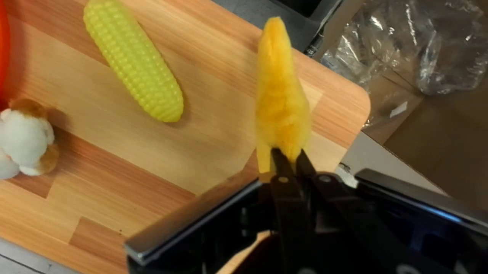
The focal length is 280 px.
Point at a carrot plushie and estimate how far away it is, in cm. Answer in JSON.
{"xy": [281, 99], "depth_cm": 16.4}
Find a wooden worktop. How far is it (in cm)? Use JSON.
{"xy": [217, 140], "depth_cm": 21.8}
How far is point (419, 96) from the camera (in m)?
0.77
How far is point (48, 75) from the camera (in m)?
0.21
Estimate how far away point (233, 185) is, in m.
0.12
